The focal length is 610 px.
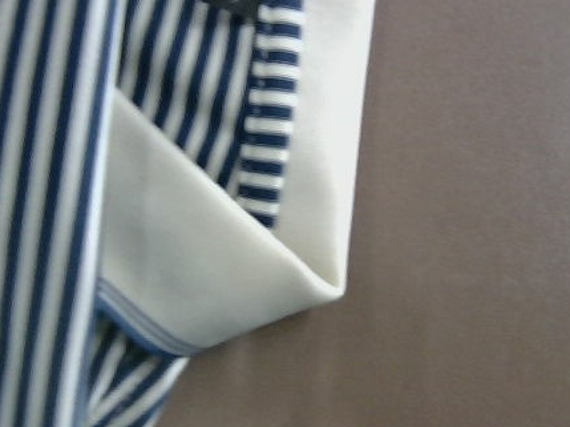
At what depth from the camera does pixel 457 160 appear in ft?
0.59

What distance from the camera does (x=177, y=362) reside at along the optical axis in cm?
15.7

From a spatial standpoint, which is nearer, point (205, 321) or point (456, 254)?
point (205, 321)

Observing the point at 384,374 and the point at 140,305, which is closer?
the point at 140,305

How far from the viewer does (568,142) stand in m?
0.19

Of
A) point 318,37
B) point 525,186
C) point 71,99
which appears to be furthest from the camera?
point 525,186

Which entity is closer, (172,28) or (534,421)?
(172,28)

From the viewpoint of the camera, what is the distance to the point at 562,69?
0.621ft

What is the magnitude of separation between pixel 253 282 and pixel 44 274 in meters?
0.05

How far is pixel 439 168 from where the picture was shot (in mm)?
179

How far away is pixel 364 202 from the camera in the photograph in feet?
0.57

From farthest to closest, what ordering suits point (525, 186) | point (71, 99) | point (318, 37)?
point (525, 186)
point (318, 37)
point (71, 99)

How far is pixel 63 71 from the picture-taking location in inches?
5.59

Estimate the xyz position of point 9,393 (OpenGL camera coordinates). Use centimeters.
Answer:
(-6.2, -4.1, -14.1)

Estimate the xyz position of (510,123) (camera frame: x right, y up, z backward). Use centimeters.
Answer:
(6.9, 2.7, -18.5)

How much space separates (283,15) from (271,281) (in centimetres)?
6.7

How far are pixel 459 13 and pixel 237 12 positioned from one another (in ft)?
0.22

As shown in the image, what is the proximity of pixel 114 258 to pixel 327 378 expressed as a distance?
0.07 m

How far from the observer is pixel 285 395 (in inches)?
6.60

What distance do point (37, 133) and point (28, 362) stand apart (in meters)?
0.05

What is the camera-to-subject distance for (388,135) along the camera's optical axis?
174mm

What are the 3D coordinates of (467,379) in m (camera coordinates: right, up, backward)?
(0.055, -0.050, -0.183)

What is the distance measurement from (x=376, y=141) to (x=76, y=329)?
9.2 cm
